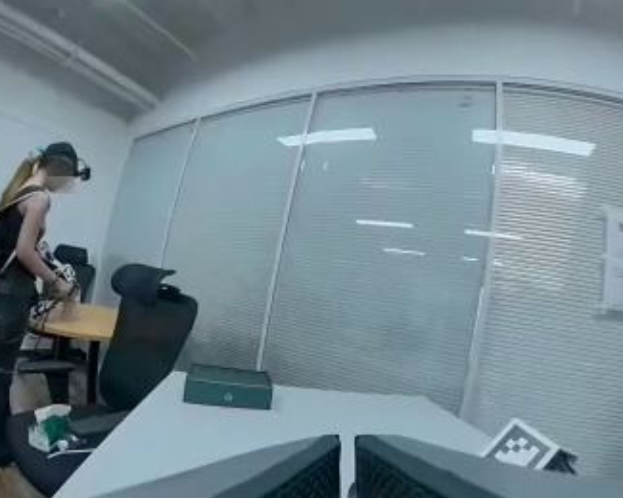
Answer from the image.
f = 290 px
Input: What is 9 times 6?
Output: 9 times 6 is 54.
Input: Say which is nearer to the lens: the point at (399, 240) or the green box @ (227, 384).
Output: the green box @ (227, 384)
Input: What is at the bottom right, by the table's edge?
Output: It is a white square marker with a black checkered pattern.
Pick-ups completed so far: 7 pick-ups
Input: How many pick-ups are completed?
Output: 7 pick-ups
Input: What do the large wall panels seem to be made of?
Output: They seem to be made of glass, with blinds behind them.
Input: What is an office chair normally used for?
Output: It is normally used for sitting on, often while working at a desk.
